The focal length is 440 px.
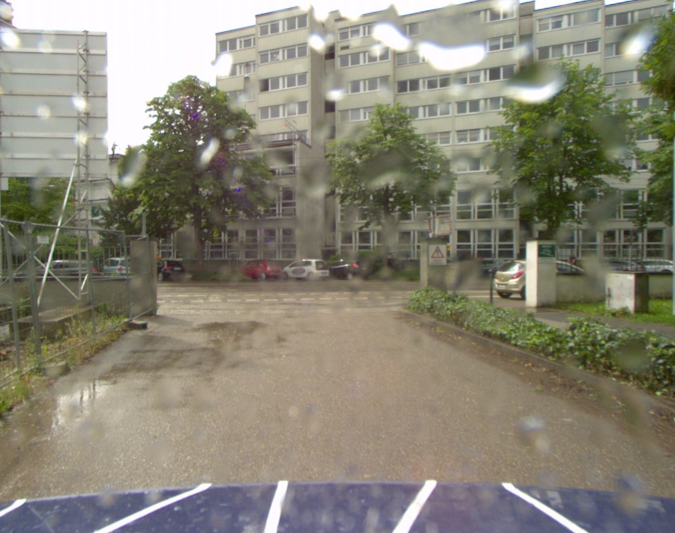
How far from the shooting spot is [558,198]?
123 feet

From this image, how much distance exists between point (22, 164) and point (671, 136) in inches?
483

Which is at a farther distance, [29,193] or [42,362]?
[29,193]

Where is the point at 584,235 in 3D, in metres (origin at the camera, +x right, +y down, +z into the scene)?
(22.97, -2.96, 44.82)

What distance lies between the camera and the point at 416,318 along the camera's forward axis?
1014 centimetres

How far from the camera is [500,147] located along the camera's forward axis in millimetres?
36675

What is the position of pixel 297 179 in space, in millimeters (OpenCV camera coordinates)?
(-3767, -7591, 38252)

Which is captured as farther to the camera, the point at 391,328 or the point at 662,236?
the point at 662,236

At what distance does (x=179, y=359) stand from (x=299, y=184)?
33.3 metres

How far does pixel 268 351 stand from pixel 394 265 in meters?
32.6

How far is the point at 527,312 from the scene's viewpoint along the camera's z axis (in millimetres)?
12711

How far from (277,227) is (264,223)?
161cm

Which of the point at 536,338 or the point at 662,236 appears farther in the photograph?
the point at 662,236

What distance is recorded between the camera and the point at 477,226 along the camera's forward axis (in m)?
43.2

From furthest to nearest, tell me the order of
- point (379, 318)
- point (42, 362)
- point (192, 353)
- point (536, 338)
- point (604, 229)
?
point (604, 229) → point (379, 318) → point (192, 353) → point (536, 338) → point (42, 362)

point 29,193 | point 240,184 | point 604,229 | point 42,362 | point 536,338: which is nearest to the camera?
point 42,362

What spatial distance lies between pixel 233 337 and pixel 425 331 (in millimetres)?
3813

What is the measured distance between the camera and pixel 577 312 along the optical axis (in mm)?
11725

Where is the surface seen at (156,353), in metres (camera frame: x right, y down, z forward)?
(-3.12, 1.48, 7.15)

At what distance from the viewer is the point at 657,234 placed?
46791 millimetres

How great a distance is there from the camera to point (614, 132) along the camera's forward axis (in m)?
32.9

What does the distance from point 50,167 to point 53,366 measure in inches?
241

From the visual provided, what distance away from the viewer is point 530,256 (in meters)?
12.6
